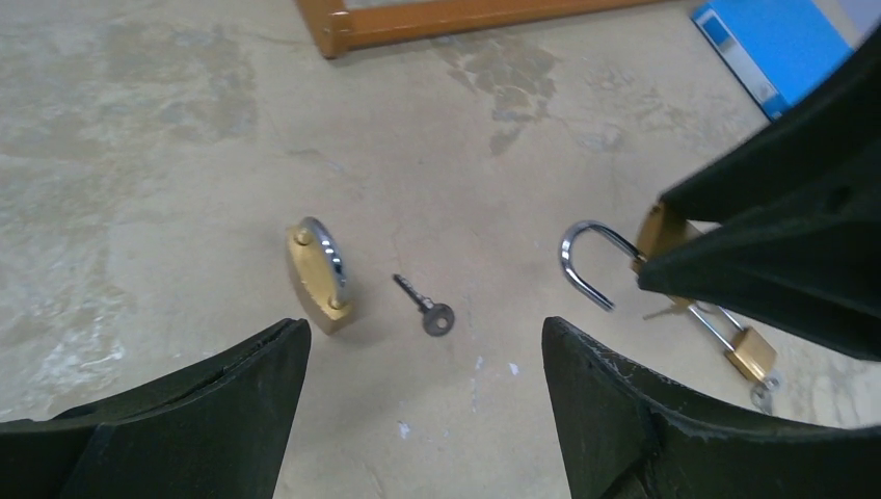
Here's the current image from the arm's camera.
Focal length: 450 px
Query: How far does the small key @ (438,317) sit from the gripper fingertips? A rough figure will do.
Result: The small key @ (438,317) lies roughly 0.10 metres from the fingertips.
